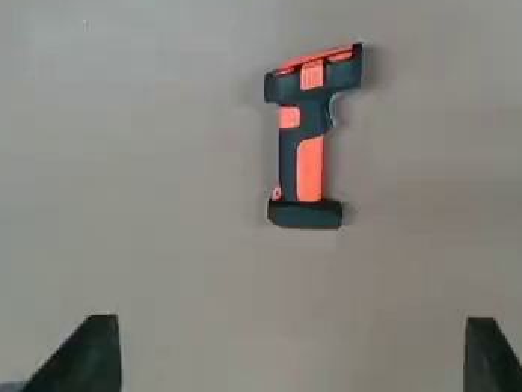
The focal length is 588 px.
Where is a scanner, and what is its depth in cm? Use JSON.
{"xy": [308, 133], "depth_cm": 58.0}
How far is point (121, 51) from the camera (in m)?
0.621
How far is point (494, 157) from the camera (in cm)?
62.2
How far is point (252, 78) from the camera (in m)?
0.621
